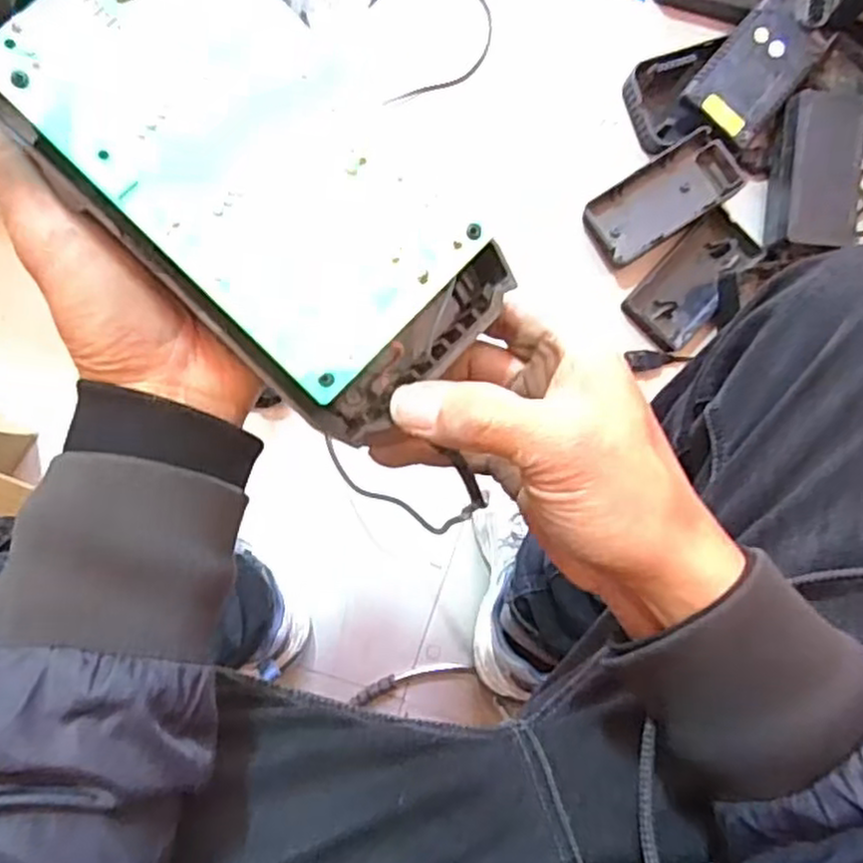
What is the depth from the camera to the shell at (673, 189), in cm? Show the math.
Edges: (594, 242), (730, 152)
Real size across the view ≈ 18.5 cm
Size in pixels = √((730 - 594)² + (242 - 152)²) = 163 px
Focal length ≈ 740 px
Distance from the camera = focal length × real size / size in pixels = 740 × 18.5 / 163 = 84.0 cm
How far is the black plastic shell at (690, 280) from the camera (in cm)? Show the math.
Edges: (742, 230), (646, 336)
Real size across the view ≈ 16.4 cm
Size in pixels = √((742 - 646)² + (336 - 230)²) = 143 px
Distance from the camera = focal length × real size / size in pixels = 740 × 16.4 / 143 = 84.9 cm
